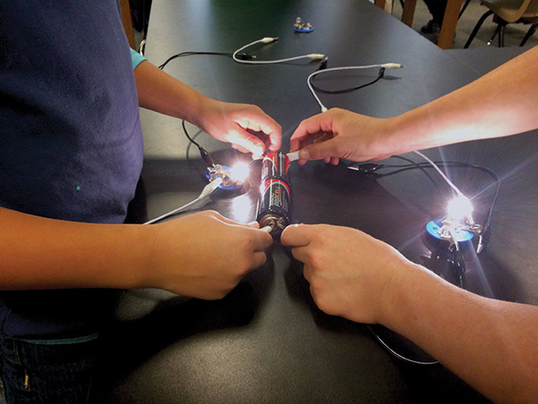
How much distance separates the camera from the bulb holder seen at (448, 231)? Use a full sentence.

The bulb holder seen at (448, 231) appears at a camera distance of 48.6 cm.

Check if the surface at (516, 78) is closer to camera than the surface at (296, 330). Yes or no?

no

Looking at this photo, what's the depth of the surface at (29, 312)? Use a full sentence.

The distance between the lens and the surface at (29, 312) is 43.8 cm.

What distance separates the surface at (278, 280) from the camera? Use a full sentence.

The distance between the lens and the surface at (278, 280) is 48.0 cm.

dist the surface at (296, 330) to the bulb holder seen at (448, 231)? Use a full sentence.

Between the surface at (296, 330) and the bulb holder seen at (448, 231), the distance is 21.4 cm.

